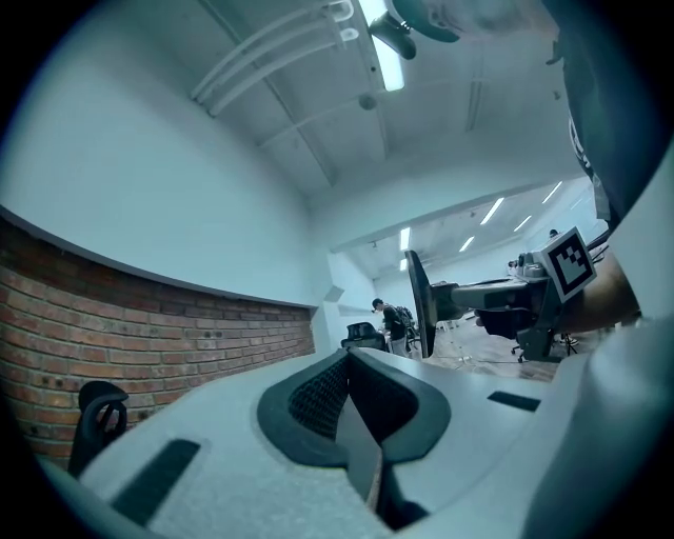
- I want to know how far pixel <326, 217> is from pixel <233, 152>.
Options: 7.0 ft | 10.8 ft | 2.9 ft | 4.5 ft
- 4.5 ft
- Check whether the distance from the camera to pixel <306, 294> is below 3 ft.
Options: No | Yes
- No
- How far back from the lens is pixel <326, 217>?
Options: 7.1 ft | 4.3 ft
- 7.1 ft
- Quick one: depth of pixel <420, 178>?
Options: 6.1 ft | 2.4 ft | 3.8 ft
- 6.1 ft
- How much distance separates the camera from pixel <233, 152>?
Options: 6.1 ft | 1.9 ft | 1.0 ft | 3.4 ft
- 3.4 ft
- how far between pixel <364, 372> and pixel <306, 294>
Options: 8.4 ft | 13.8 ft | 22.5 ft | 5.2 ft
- 5.2 ft
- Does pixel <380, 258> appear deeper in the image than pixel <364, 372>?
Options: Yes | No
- Yes
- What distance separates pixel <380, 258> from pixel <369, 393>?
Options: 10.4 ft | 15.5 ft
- 15.5 ft
